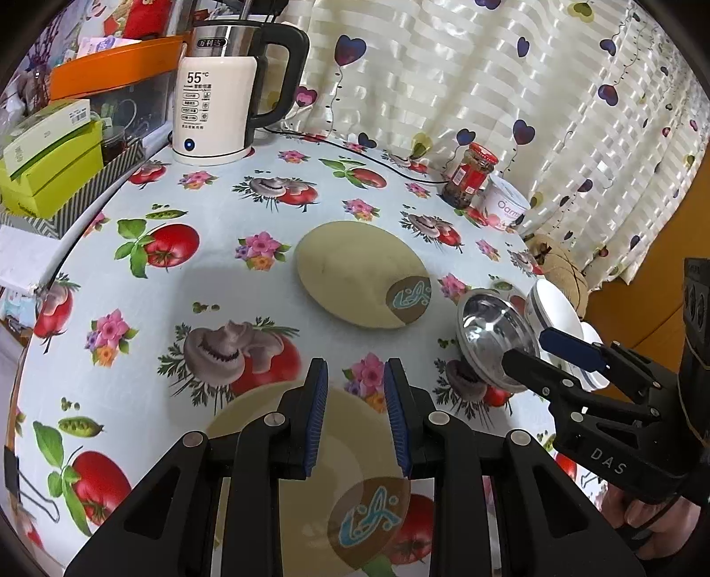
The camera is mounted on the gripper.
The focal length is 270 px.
Work out how far the spot at (303,312) is from the camera's viewpoint.
Around 0.250 m.
What is the distance between the camera and the spot at (501,419)?
Roughly 0.244 m.
Determine the additional camera distance of the spot at (406,211) over the spot at (184,281).
About 0.198 m further away.
Ranking the spot at (261,240) and the spot at (341,467) by distance from the camera, which comes out farther?
The spot at (261,240) is farther.
How far does the camera sit from the spot at (221,244)?
About 0.265 m.
